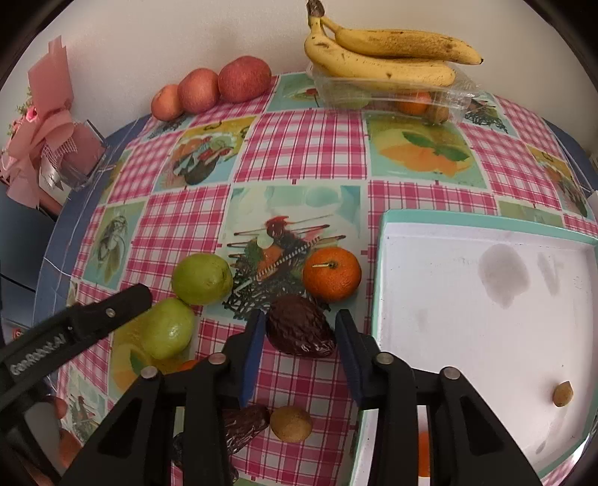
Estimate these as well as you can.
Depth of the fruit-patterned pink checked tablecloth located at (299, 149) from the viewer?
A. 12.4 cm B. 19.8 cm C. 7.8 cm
B
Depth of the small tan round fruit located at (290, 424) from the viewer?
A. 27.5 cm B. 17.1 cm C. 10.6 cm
C
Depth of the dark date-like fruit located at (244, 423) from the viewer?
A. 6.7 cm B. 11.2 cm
B
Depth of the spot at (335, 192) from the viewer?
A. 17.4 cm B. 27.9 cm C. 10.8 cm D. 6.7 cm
A
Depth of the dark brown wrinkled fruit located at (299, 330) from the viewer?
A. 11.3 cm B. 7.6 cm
A
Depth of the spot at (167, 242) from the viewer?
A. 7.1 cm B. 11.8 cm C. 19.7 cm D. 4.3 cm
C
